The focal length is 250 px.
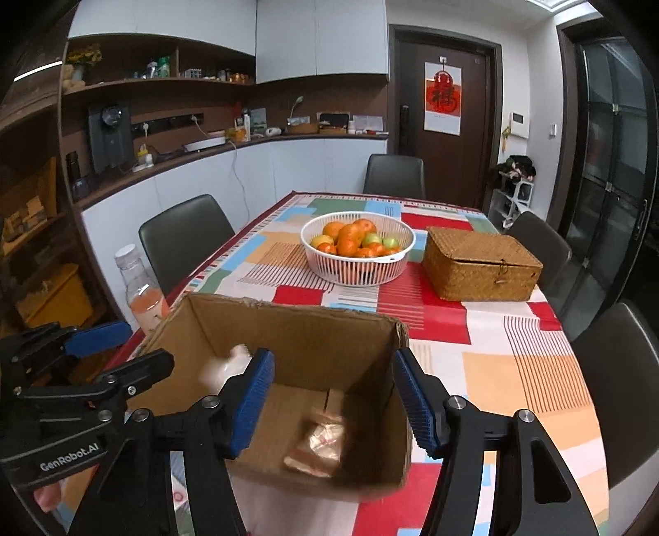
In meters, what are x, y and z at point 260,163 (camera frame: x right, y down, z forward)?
(-0.540, -0.883, 1.662)

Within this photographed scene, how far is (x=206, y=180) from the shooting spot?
1167mm

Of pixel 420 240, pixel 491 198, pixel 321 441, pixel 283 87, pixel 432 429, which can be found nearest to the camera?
pixel 432 429

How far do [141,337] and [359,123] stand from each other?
2.056 metres

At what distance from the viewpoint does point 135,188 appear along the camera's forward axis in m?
0.739

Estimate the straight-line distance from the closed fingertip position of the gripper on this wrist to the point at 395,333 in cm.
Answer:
11.1

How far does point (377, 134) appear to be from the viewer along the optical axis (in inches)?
65.62

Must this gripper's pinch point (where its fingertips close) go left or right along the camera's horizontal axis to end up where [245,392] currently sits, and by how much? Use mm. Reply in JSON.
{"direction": "left", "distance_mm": 34}

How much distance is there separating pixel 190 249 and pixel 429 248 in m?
0.765

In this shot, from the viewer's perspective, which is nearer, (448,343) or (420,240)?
(448,343)

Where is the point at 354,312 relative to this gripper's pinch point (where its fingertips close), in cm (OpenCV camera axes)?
(1.8, -1.0, 10.2)

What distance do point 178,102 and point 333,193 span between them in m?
1.331

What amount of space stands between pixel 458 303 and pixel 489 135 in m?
2.118

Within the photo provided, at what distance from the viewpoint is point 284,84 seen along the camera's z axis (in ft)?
5.528

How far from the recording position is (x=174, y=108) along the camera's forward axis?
113.6 centimetres

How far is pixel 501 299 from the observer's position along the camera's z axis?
461 mm

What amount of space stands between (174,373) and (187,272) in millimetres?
659

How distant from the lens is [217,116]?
62.62 inches

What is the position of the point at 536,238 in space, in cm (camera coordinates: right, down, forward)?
(64.4, -14.4, 60.6)

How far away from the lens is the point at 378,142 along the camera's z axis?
163.0 centimetres

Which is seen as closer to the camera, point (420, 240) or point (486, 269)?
point (486, 269)

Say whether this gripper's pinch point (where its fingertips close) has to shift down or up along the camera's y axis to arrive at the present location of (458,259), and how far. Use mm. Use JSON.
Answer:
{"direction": "up", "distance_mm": 81}

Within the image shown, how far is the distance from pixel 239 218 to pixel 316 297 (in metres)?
1.289

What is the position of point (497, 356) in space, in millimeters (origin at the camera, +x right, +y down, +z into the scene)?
(275, 121, 350)

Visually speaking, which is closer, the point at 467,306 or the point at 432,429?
the point at 432,429

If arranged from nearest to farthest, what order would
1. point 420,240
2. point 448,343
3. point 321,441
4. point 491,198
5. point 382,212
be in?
point 321,441
point 448,343
point 420,240
point 382,212
point 491,198

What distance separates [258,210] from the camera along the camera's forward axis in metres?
1.763
